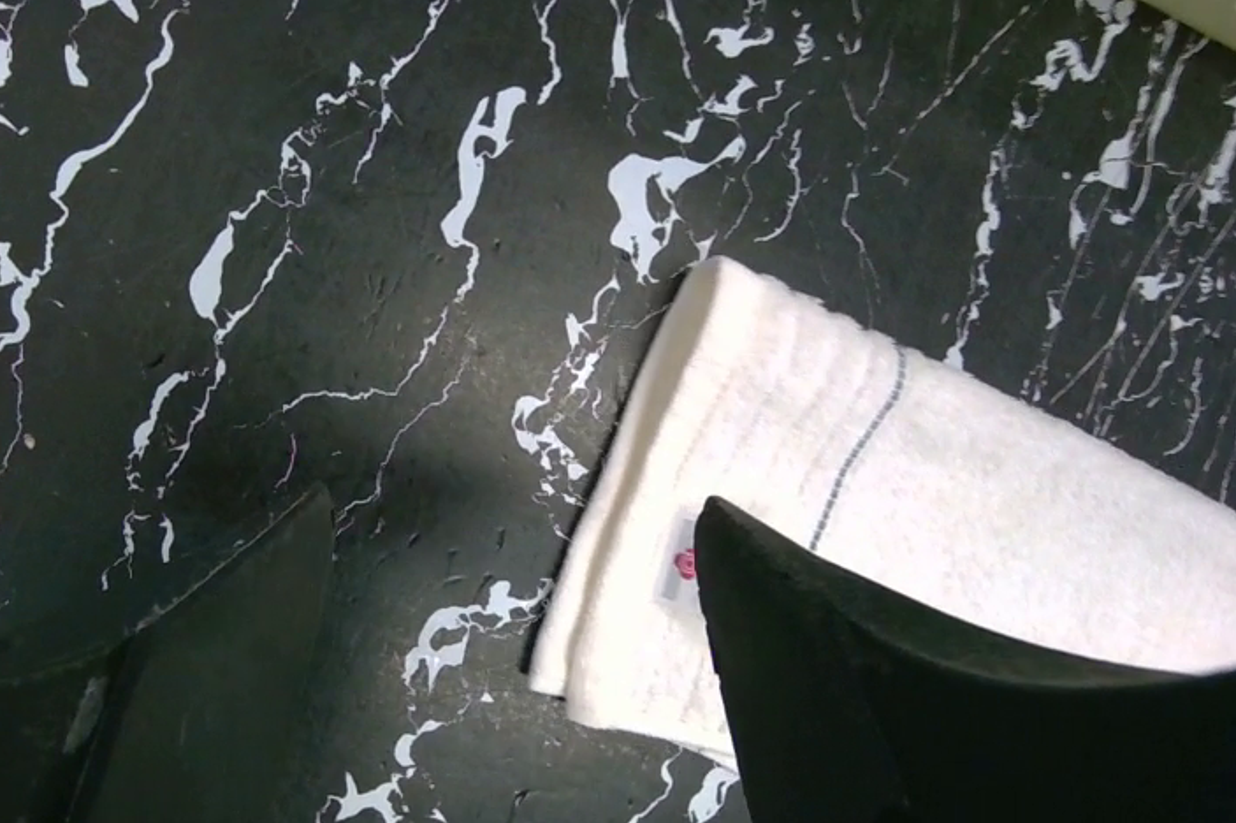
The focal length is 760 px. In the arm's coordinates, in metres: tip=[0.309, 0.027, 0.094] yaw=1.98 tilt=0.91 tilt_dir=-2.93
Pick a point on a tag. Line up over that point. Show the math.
Tag: at (674, 588)
Going straight down, the gripper lands at: (448, 480)
Error right in the picture ≈ 0.072 m
Error up in the picture ≈ -0.036 m
Picture right, in the arm's axes = (cos(yaw), sin(yaw)) = (cos(1.98), sin(1.98)) = (-0.398, 0.917)
Picture up, in the arm's axes = (-sin(yaw), cos(yaw)) = (-0.917, -0.398)
Move = error right × picture right + error up × picture up = 0.072 × (-0.398, 0.917) + (-0.036) × (-0.917, -0.398) = (0.004, 0.080) m
New position = tip + move = (0.309, 0.027) + (0.004, 0.080) = (0.313, 0.107) m
Length of the move = √(0.004² + 0.080²) = 0.080 m
Already lined up (within 0.02 m)? 0.080 ≥ 0.02, so no
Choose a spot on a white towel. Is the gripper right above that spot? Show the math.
White towel: at (953, 495)
Going straight down, the gripper lands at: (448, 480)
Error right in the picture ≈ 0.178 m
Error up in the picture ≈ -0.007 m
Picture right, in the arm's axes = (cos(yaw), sin(yaw)) = (cos(1.98), sin(1.98)) = (-0.398, 0.917)
Picture up, in the arm's axes = (-sin(yaw), cos(yaw)) = (-0.917, -0.398)
Move = error right × picture right + error up × picture up = 0.178 × (-0.398, 0.917) + (-0.007) × (-0.917, -0.398) = (-0.064, 0.166) m
New position = tip + move = (0.309, 0.027) + (-0.064, 0.166) = (0.245, 0.193) m
Length of the move = √((-0.064)² + 0.166²) = 0.178 m
Lined up (within 0.02 m)? 0.178 ≥ 0.02, so no
